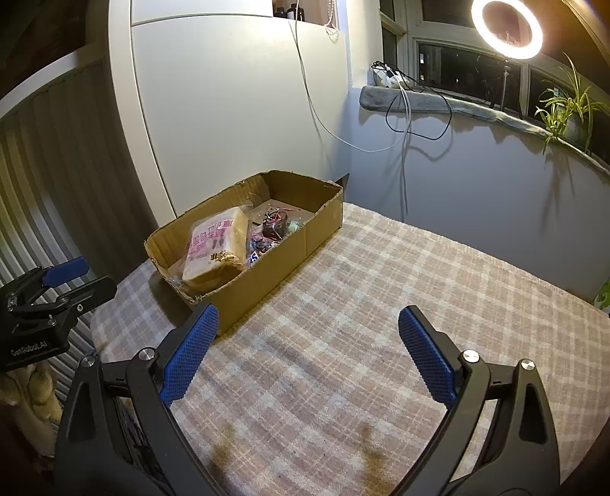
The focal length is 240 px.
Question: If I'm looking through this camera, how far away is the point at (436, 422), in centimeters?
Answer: 13.7 centimetres.

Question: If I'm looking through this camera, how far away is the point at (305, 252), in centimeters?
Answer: 30.3 centimetres.

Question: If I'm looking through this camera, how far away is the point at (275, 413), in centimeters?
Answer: 16.3 centimetres.

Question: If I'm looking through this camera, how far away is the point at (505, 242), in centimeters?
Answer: 55.3 centimetres.

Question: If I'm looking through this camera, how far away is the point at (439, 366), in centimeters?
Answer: 6.5 centimetres.

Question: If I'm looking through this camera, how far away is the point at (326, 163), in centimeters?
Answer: 70.3 centimetres.

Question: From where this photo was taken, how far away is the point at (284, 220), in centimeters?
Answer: 33.3 centimetres.

